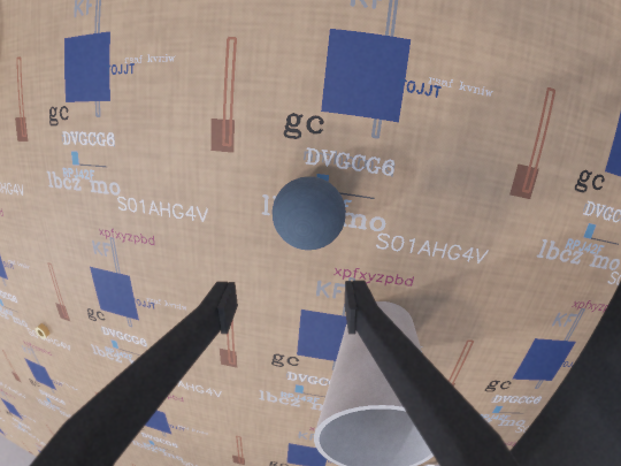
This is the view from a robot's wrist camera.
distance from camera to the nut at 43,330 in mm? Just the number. 341
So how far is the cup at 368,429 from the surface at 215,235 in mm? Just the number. 170
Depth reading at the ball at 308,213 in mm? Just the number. 195
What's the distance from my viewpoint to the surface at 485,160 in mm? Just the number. 206
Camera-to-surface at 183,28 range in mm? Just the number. 197
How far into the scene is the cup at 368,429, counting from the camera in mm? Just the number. 221
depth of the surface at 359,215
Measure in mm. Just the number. 235
